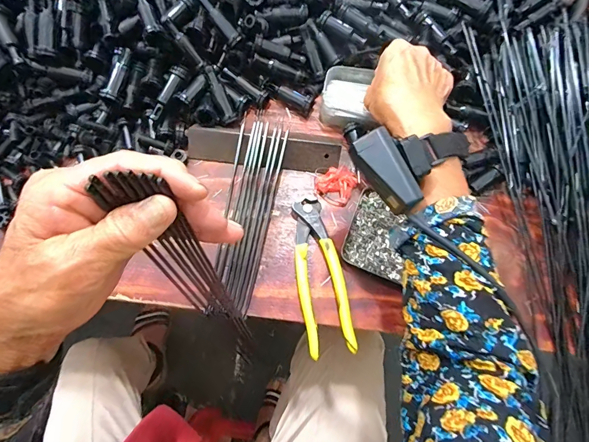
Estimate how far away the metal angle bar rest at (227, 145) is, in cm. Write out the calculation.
Edge pixels: (188, 141), (340, 156)
Physical span across the view ~ 17.7 cm
Span in the image = sqrt((340 - 188)**2 + (156 - 141)**2) = 153 px
Focal length ~ 360 px
Distance = focal length * physical span / span in the image = 360 * 17.7 / 153 = 41.6 cm
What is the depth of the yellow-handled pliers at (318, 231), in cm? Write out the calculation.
Edge pixels: (319, 202), (348, 348)
Physical span across the view ~ 15.8 cm
Span in the image = sqrt((348 - 319)**2 + (348 - 202)**2) = 149 px
Distance = focal length * physical span / span in the image = 360 * 15.8 / 149 = 38.2 cm
